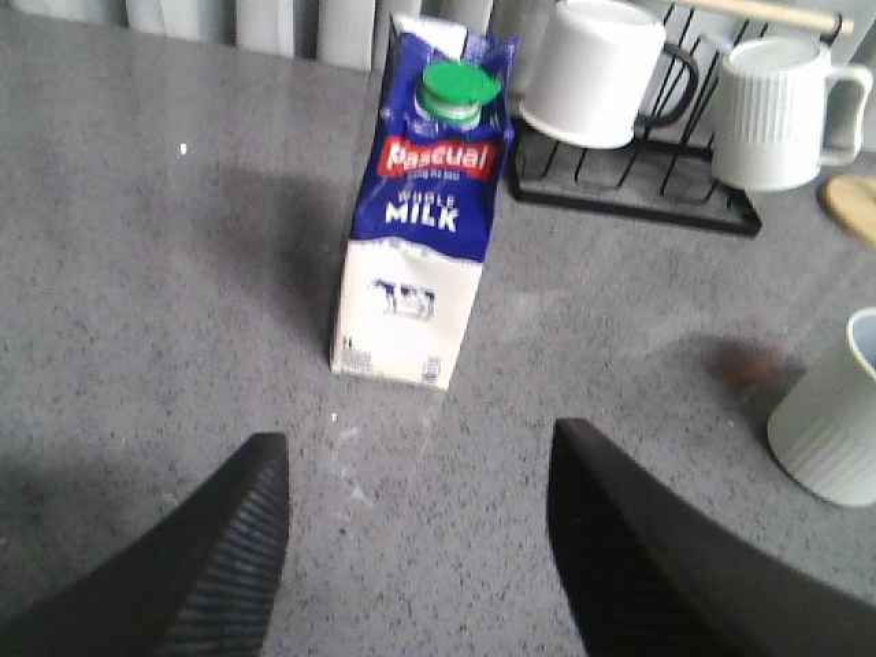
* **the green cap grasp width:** 32 mm
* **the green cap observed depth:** 298 mm
